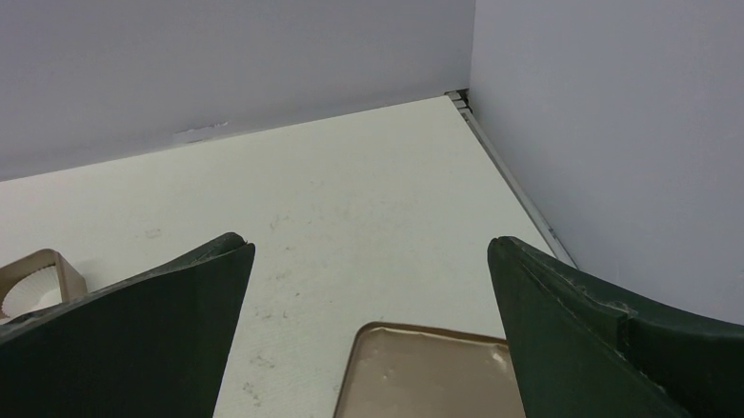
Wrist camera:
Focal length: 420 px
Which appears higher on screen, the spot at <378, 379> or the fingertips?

the fingertips

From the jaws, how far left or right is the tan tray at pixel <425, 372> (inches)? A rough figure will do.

2 right

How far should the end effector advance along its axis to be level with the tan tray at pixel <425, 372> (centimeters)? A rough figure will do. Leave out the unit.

4

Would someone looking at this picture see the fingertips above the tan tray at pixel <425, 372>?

yes

